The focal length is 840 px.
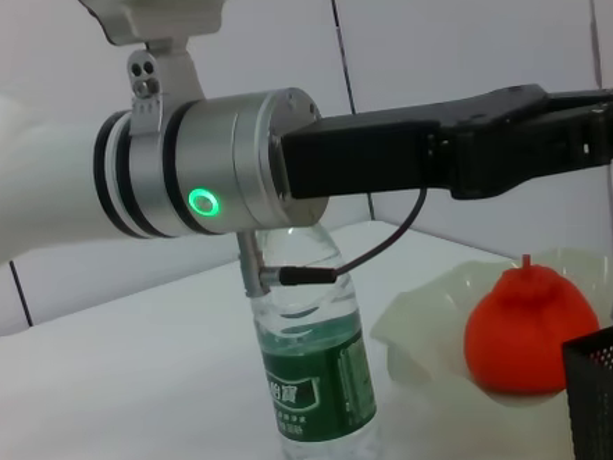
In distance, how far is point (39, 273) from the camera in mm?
877

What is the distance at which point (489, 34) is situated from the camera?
71.4 cm

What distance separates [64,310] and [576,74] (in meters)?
0.562

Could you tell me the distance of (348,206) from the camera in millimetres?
1003

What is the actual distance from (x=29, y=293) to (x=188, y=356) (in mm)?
250

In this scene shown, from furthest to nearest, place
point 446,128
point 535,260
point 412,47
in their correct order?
point 412,47, point 535,260, point 446,128

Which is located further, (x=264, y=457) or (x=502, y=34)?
(x=502, y=34)

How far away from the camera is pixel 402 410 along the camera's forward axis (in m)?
0.544

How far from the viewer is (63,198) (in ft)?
1.230

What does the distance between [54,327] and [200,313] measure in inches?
6.04

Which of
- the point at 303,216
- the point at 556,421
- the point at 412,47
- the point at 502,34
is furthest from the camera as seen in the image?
the point at 412,47

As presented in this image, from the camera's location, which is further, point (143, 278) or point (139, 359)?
point (143, 278)

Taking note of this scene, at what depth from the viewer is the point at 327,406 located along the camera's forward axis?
1.517ft

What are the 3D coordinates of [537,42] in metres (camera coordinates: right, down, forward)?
(0.184, -0.149, 0.664)

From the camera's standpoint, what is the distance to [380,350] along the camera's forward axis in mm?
641

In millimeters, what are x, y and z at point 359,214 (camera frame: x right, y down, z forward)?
(64, -18, 1011)

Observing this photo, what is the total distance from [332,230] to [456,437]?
518mm

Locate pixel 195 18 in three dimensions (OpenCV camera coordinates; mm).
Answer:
(-48, -91, 365)

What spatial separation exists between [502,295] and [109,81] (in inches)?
19.89

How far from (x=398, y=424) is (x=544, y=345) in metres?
0.103

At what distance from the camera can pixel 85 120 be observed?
0.865 m

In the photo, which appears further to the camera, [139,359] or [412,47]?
[412,47]

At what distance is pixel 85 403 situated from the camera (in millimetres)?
660
